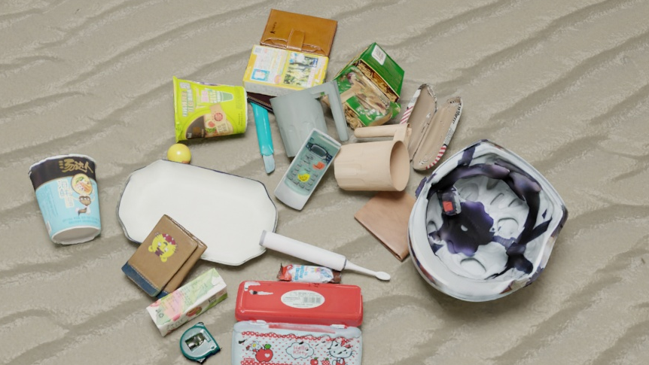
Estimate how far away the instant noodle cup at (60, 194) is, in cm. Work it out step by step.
Opposite edges: (64, 155), (64, 245)
Physical span ≈ 14.6 cm
Span in the image = 245 − 155 = 90 px
Focal length ≈ 690 px
Distance from the camera = focal length × physical span ÷ span in the image = 690 × 14.6 ÷ 90 = 111.9 cm
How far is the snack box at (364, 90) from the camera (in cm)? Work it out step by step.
Opposite edges: (373, 42), (373, 126)
Physical span ≈ 14.7 cm
Span in the image = 126 − 42 = 84 px
Distance from the camera = focal length × physical span ÷ span in the image = 690 × 14.7 ÷ 84 = 120.8 cm
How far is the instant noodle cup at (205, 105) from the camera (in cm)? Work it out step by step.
Opposite edges: (173, 109), (247, 109)
Physical span ≈ 12.7 cm
Span in the image = 247 − 173 = 74 px
Distance from the camera = focal length × physical span ÷ span in the image = 690 × 12.7 ÷ 74 = 118.4 cm
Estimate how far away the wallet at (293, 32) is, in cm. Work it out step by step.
Opposite edges: (264, 27), (334, 39)
Physical span ≈ 13.3 cm
Span in the image = √((334 − 264)² + (39 − 27)²) = 71 px
Distance from the camera = focal length × physical span ÷ span in the image = 690 × 13.3 ÷ 71 = 129.3 cm
